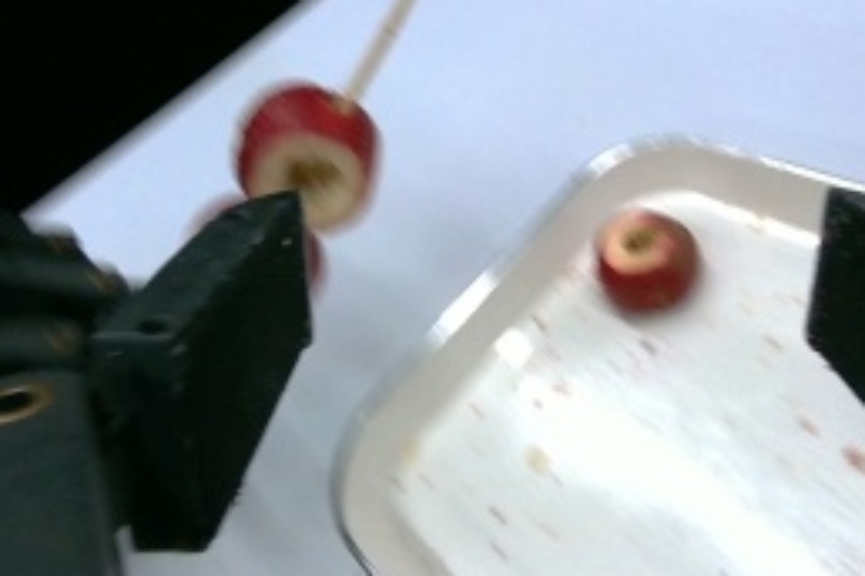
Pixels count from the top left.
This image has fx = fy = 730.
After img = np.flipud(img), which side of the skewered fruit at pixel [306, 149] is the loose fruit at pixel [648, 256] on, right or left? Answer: right
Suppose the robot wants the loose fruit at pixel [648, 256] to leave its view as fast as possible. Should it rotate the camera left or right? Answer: left
